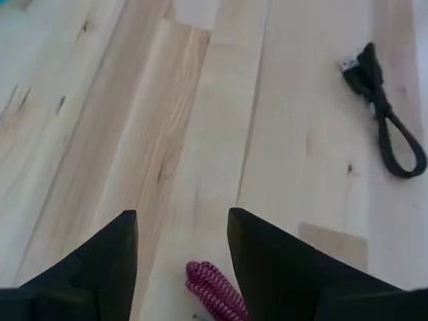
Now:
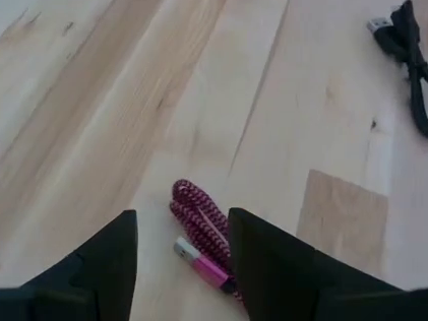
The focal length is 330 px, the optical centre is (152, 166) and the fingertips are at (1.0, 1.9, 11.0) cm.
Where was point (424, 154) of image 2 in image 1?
[394, 193]
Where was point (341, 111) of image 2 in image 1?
[321, 159]
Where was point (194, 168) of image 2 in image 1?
[199, 240]
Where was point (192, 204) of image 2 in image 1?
[207, 285]
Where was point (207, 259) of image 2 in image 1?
out of view
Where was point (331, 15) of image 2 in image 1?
[304, 57]
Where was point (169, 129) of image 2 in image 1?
[171, 203]
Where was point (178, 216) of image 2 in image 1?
[195, 294]
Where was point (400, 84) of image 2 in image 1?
[368, 124]
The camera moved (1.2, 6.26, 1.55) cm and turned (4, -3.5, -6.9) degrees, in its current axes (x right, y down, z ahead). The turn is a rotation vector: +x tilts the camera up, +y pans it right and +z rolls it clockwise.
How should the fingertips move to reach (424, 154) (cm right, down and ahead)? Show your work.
Match in image 1: (394, 193)
Lens distortion: small
Corrected for the turn = (394, 193) rotated by (-4, 3.5, 6.9) degrees = (423, 250)
Shift in y = 250 - 154 = 96 px
Pixels from centre = 250 - 166 = 84 px
Depth = (focal length × move down - pixels from centre × move ahead) / shift = (330 × 6.26 - 84 × 1.55) / 96 = (2065.8 - 130.2) / 96 = 1935.6 / 96 = 20.2 cm
Right of the camera ≈ 16.9 cm
Down from the camera ≈ -0.7 cm
Offset = (right, down, depth) - fingertips = (16.9, -0.7, 20.2) - (1.0, 1.9, 11.0) = (15.9, -2.6, 9.2) cm
Between the fingers? no
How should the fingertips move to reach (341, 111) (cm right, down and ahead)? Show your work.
Match in image 1: (321, 159)
Lens distortion: small
Corrected for the turn = (321, 159) rotated by (-4, 3.5, 6.9) degrees = (346, 205)
Shift in y = 205 - 111 = 94 px
Pixels from centre = 205 - 166 = 39 px
Depth = (focal length × move down - pixels from centre × move ahead) / shift = (330 × 6.26 - 39 × 1.55) / 94 = (2065.8 - 60.45) / 94 = 2005.35 / 94 = 21.3 cm
Right of the camera = (x - centre x) × depth / focal length = (341 - 152) × 21.3 / 330 = 12.2 cm
Down from the camera = (y - centre y) × depth / focal length = (111 - 166) × 21.3 / 330 = -3.5 cm
Offset = (right, down, depth) - fingertips = (12.2, -3.5, 21.3) - (1.0, 1.9, 11.0) = (11.2, -5.4, 10.3) cm
Between the fingers? no
